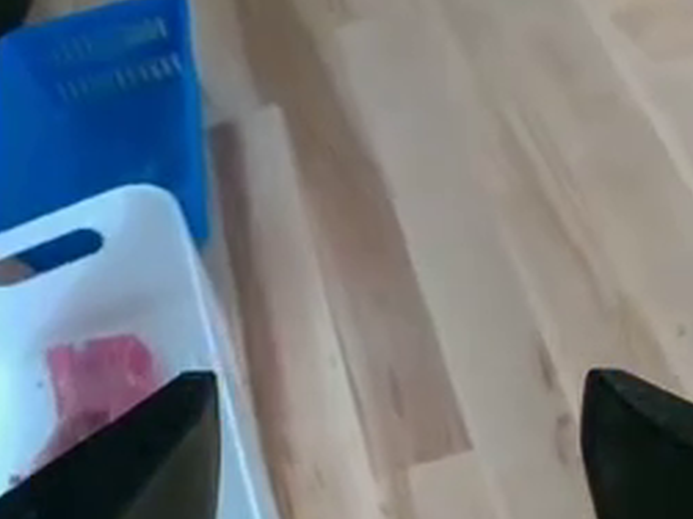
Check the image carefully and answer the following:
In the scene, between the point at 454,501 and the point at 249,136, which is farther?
the point at 249,136

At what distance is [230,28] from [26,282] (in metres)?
0.229

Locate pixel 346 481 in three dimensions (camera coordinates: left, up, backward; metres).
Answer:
(0.000, -0.093, -0.376)

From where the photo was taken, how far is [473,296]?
414 mm

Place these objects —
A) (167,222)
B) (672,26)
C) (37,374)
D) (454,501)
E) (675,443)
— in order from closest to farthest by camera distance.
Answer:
1. (675,443)
2. (454,501)
3. (167,222)
4. (37,374)
5. (672,26)

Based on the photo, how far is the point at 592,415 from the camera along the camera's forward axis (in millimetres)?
103

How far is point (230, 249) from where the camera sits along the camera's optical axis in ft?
1.506

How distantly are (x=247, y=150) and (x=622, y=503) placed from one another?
1.373 ft

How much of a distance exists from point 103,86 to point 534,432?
1.059 ft

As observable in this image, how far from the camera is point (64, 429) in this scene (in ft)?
1.341

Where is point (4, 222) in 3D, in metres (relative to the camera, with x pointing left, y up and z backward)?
(0.171, 0.019, -0.441)

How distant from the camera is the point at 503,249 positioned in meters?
0.425

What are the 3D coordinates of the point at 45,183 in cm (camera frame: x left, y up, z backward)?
(16.4, 4.1, -48.4)

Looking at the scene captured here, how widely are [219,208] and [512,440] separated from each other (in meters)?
0.199

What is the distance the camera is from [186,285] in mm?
421

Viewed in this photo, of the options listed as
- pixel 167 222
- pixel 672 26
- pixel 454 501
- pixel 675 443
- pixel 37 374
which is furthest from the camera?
pixel 672 26

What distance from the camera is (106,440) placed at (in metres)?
0.084

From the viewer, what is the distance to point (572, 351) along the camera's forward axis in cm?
38.9

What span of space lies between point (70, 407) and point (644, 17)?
36.1cm

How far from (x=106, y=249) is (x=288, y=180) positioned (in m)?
0.113

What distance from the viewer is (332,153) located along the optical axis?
0.481 m

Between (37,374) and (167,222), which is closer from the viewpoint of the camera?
(167,222)

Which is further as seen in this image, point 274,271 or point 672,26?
point 672,26
